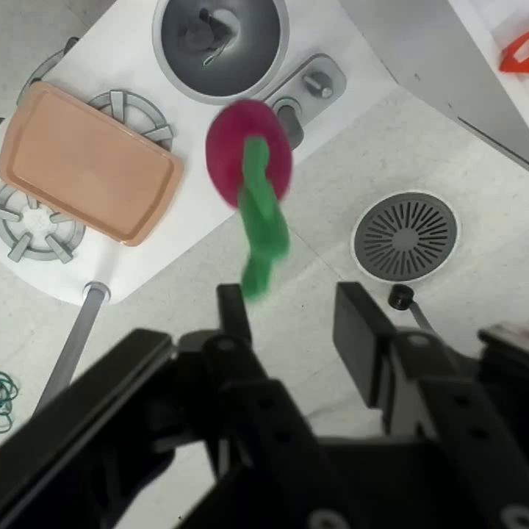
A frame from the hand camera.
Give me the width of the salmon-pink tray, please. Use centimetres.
14.7

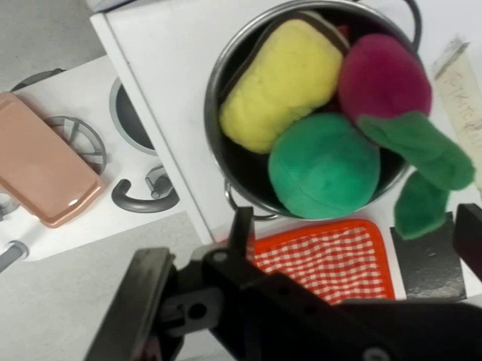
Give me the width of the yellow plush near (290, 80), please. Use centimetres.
4.1

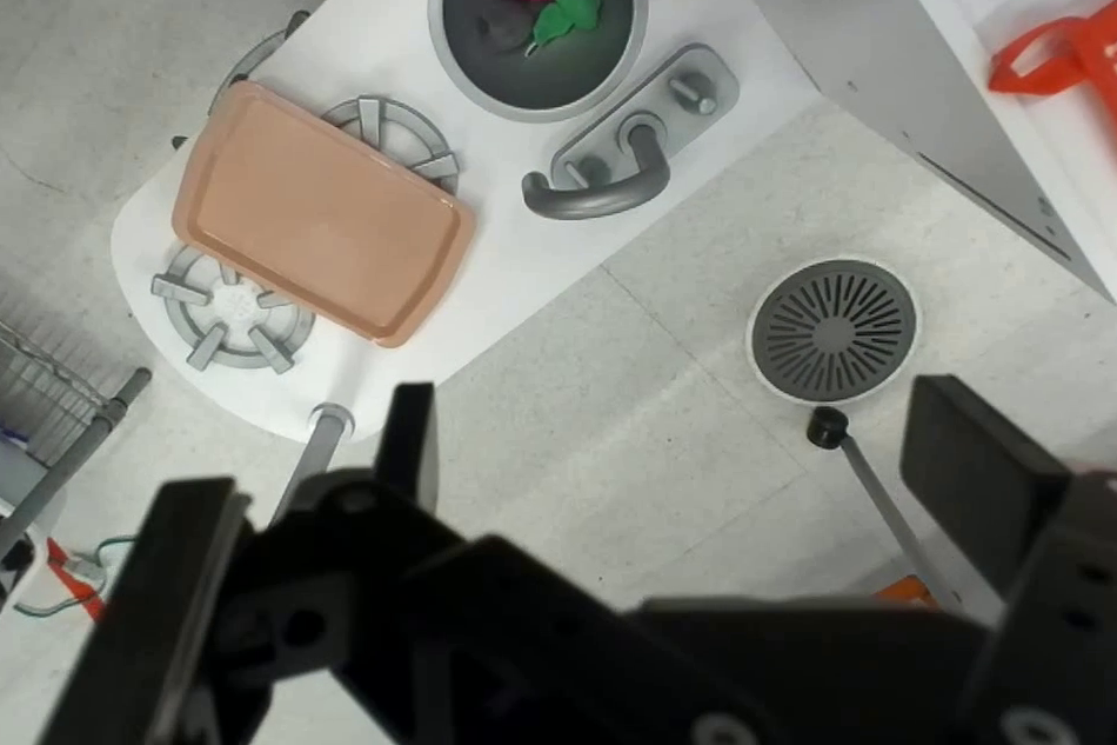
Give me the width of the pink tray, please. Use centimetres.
14.8

